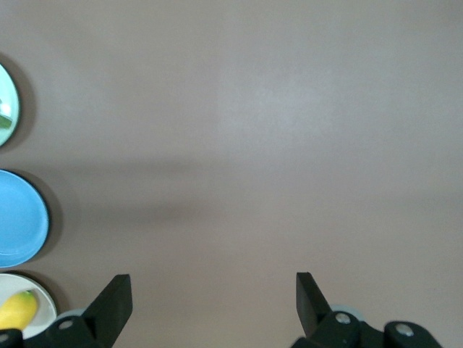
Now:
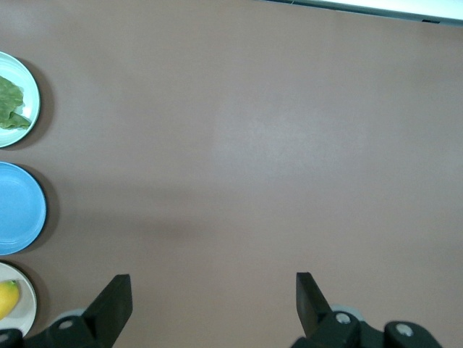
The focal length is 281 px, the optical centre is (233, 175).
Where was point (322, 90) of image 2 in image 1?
[335, 43]
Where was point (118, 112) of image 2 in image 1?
[107, 97]
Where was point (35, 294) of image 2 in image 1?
[52, 301]
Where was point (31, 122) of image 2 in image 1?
[12, 120]
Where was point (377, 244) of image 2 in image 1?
[408, 209]
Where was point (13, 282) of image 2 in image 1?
[28, 292]
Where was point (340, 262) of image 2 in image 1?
[369, 233]
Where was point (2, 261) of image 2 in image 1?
[12, 272]
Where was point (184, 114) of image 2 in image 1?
[182, 91]
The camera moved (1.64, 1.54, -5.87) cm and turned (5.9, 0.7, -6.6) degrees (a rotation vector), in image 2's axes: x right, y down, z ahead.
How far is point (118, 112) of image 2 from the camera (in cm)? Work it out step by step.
Same point in image 1: (107, 97)
Lens distortion: small
With the camera's turn undone = (107, 97) rotated by (-5.9, -0.7, 6.6) degrees = (114, 113)
Shift in x = 114 - 118 = -4 px, too small to triangulate
Estimated depth ≈ 60.2 cm
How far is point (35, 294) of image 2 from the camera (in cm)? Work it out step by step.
Same point in image 1: (52, 301)
Lens distortion: small
With the camera's turn undone = (52, 301) rotated by (-5.9, -0.7, 6.6) degrees = (22, 315)
Shift in y = 315 - 294 = 21 px
Pixels from centre = 315 - 175 = 140 px
Depth = (focal length · move down - pixels from centre · move ahead) / shift = (281 · 1.54 - 140 · (-5.87)) / 21 = (432.74 - (-821.8)) / 21 = 1254.54 / 21 = 59.7 cm
